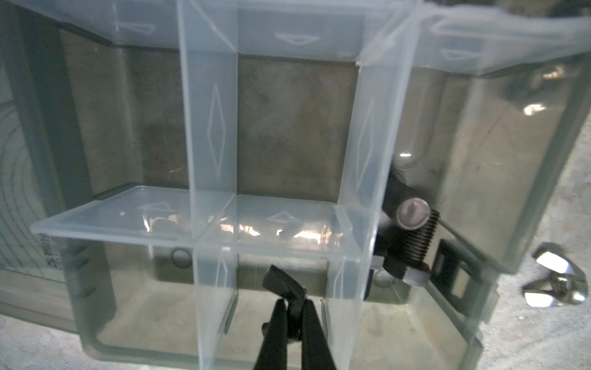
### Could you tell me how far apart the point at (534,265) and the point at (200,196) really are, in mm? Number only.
210

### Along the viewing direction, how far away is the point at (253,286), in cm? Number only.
14.8

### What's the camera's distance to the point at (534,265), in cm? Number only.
13.8

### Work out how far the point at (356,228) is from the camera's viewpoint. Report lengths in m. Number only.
0.086

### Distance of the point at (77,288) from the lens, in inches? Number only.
3.9

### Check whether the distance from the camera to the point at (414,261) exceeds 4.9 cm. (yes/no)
Yes

